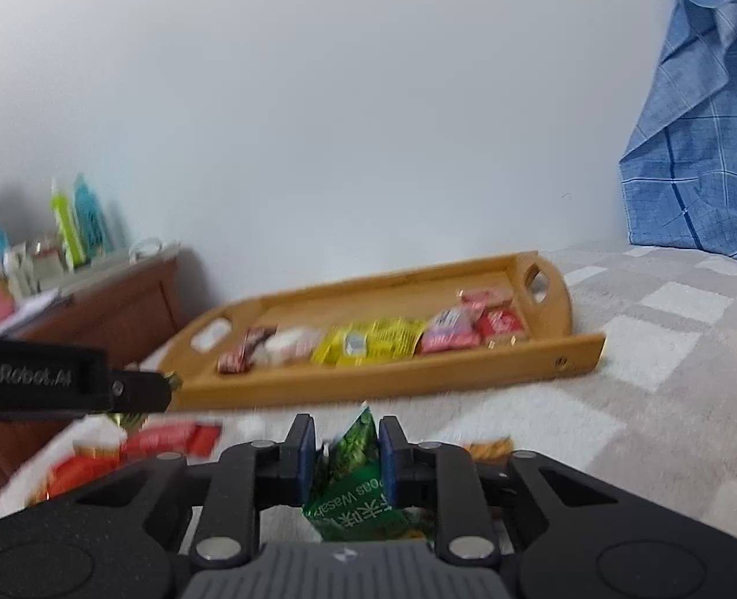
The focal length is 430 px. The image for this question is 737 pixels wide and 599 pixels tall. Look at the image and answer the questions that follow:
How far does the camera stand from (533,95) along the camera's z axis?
0.628 m

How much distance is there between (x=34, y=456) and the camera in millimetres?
378

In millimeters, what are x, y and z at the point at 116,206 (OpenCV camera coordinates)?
(-533, -204, 801)

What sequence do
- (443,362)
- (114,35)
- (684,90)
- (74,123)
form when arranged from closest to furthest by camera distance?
(443,362)
(684,90)
(114,35)
(74,123)

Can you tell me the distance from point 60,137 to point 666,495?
1.145 meters

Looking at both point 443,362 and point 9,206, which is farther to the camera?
point 9,206

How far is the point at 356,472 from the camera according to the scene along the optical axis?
4.75 inches

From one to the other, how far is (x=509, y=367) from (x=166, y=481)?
9.24 inches

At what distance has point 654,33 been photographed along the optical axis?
1.759 feet

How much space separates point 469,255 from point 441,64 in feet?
1.080

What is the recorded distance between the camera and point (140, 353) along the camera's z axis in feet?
2.016

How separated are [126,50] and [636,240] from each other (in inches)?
39.57

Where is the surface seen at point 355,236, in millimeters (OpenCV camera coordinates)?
(-22, -111, 752)

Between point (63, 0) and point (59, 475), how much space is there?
1.070m

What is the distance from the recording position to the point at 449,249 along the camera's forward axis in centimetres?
73.4

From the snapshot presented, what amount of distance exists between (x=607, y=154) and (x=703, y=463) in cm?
62.5

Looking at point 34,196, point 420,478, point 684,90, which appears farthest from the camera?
point 34,196

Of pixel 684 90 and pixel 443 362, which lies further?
pixel 684 90

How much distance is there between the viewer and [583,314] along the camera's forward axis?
1.158 ft

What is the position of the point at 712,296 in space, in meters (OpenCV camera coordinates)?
(0.339, -0.008, 0.328)

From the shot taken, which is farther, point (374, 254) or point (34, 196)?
point (34, 196)

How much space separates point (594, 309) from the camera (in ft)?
1.173

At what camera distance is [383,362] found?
291mm
